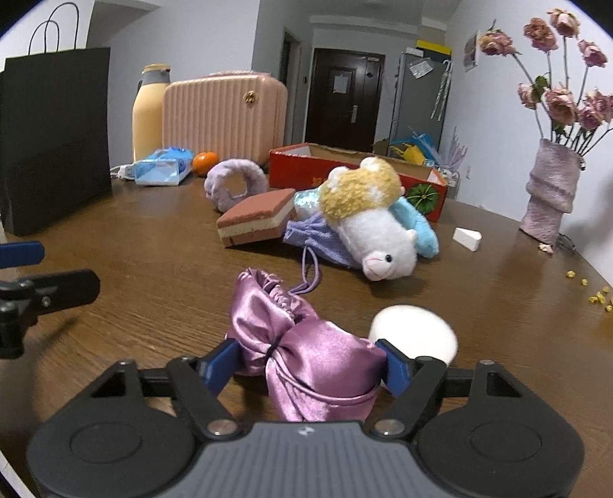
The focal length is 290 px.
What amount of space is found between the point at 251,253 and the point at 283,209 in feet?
0.193

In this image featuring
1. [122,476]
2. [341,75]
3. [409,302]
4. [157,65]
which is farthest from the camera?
[341,75]

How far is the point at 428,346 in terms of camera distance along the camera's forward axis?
159mm

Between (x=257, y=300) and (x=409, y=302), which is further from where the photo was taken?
(x=409, y=302)

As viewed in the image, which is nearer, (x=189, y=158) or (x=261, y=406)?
(x=261, y=406)

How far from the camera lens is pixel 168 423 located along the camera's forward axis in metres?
0.052

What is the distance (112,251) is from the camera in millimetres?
279

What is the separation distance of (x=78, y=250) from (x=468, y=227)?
627 millimetres

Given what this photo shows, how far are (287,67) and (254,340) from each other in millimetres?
4381

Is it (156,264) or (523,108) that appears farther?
(523,108)

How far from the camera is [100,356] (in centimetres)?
15.9

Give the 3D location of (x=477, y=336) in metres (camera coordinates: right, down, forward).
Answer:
(0.153, 0.054, 0.219)

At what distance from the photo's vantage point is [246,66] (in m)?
2.198

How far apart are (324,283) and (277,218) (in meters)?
0.081

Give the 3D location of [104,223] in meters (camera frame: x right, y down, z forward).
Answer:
(-0.304, -0.080, 0.345)

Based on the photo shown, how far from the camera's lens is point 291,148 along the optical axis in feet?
1.900

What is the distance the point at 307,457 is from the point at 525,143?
1.406 metres

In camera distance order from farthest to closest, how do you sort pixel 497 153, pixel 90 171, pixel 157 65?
pixel 497 153, pixel 157 65, pixel 90 171

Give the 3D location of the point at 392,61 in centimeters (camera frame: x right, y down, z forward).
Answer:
(136.8, -344.3, 345.3)

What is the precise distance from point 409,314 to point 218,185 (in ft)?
0.943

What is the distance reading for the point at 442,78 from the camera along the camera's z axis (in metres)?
2.189

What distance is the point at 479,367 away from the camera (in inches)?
3.05

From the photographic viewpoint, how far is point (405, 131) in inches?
102.57
